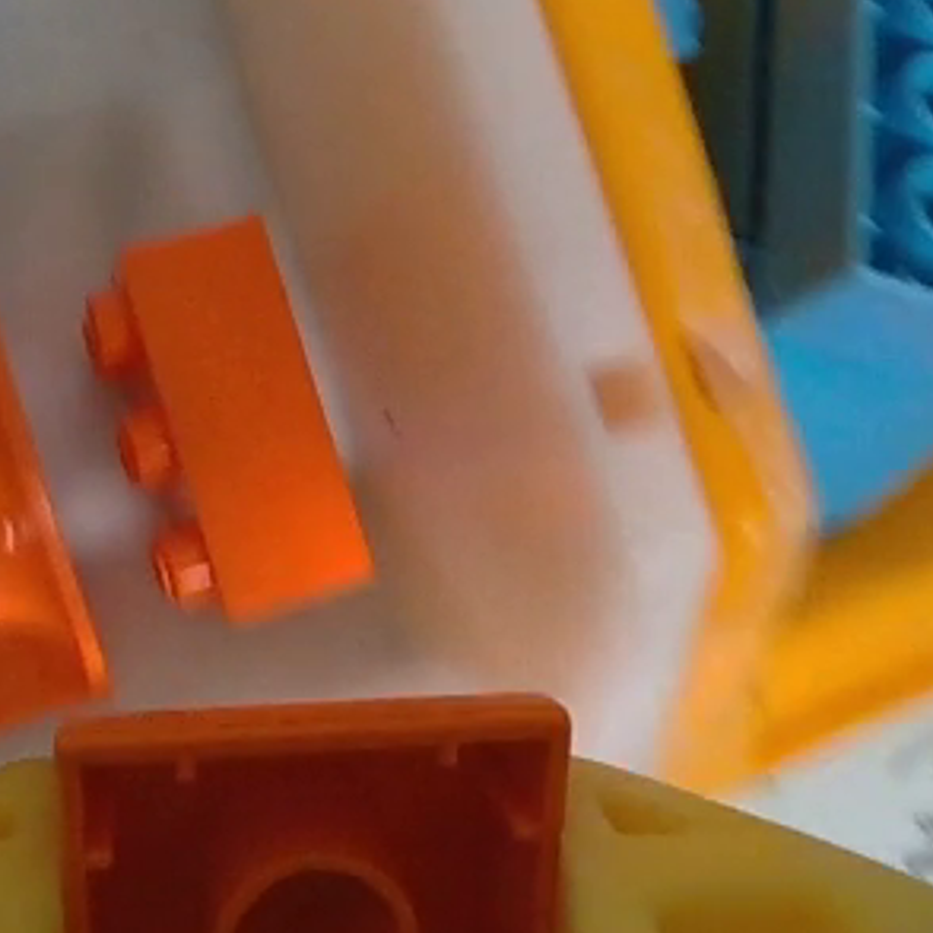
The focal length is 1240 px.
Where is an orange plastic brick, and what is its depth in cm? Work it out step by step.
Position in the image: (312, 890)
Edges: (65, 913), (553, 913)
Span in the image = 553 - 65 = 488 px
True span ≈ 2.9 cm
Distance from the camera = focal length * true span / span in the image = 1240 * 2.9 / 488 = 7.4 cm
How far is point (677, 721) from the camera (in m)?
0.14
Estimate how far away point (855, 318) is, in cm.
15.4
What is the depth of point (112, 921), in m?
0.08
